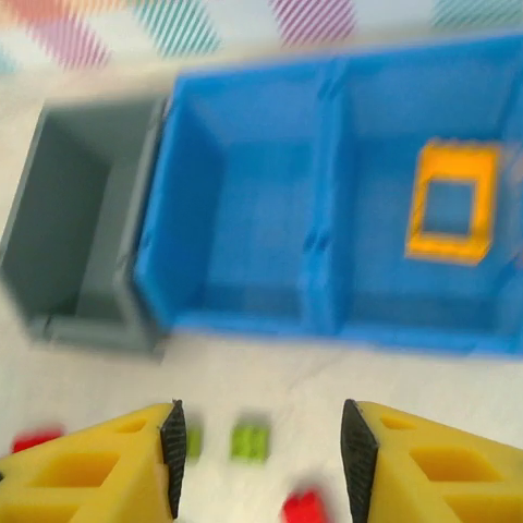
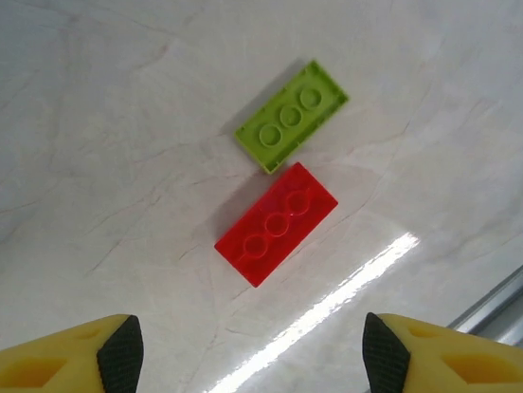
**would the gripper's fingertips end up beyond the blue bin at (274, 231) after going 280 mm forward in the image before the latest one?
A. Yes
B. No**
B

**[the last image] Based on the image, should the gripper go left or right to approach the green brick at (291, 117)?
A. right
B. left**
A

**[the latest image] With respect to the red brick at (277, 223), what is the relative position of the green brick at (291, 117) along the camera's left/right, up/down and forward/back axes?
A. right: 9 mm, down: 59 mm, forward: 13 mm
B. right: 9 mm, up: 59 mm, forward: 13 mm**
B

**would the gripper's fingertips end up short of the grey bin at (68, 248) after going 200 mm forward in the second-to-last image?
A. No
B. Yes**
B

